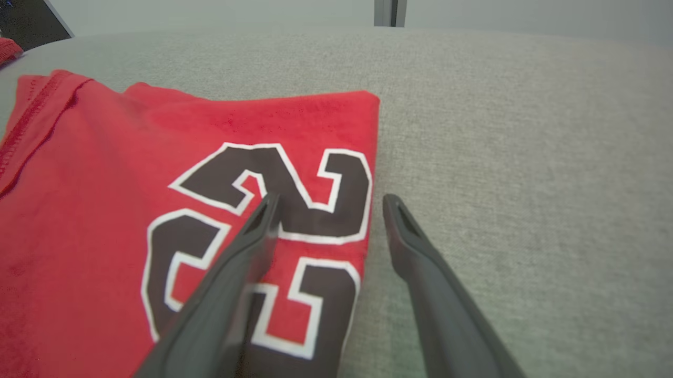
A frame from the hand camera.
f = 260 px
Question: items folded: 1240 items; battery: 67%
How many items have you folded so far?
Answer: 1240 items.

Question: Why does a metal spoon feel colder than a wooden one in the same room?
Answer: Metal conducts heat away from the hand faster than wood does.

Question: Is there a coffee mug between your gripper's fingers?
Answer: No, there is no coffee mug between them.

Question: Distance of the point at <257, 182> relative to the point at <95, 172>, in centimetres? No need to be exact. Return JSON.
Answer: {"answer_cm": 8}

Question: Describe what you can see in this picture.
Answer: Your two dark gripper fingers are over a pale grey surface, with a red piece of fabric bearing black and white number-like shapes lying to the left.

